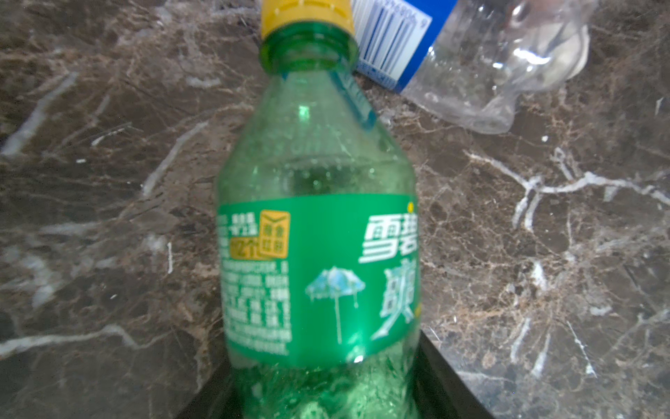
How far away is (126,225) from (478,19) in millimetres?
214

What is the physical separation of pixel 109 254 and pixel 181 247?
0.091 ft

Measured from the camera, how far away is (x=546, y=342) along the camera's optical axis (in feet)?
0.428

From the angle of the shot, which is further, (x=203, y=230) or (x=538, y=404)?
(x=538, y=404)

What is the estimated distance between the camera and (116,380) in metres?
0.095

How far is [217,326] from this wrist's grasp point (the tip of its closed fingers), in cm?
5.1

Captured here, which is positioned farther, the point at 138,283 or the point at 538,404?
the point at 538,404

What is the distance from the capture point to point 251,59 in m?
0.116

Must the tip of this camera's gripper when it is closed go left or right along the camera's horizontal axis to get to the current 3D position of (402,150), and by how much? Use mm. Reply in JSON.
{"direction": "right", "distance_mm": 38}

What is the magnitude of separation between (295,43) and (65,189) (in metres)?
0.112

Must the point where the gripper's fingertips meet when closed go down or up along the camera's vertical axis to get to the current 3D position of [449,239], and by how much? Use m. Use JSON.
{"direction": "up", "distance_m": 0.036}

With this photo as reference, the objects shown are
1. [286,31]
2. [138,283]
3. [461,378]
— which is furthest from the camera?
[461,378]

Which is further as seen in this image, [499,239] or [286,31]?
[499,239]

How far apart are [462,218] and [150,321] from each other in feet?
0.512

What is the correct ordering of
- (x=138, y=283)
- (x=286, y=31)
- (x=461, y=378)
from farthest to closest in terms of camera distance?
(x=461, y=378) → (x=138, y=283) → (x=286, y=31)

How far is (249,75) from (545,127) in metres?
0.174

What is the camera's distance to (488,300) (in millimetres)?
126

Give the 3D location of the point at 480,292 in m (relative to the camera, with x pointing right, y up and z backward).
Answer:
(0.080, -0.042, -0.126)

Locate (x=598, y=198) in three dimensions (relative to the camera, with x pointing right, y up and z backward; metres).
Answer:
(0.166, 0.006, -0.145)

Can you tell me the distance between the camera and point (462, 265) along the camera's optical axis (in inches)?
4.95

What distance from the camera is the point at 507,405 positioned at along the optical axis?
123mm

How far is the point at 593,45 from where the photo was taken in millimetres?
156

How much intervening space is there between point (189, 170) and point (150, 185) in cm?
1.7

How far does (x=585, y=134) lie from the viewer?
14.8 centimetres

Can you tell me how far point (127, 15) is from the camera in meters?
0.108

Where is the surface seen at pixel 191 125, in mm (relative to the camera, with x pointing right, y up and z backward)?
(-65, 36, -108)

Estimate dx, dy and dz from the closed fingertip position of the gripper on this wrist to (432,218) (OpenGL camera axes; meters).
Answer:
(0.054, 0.047, -0.031)
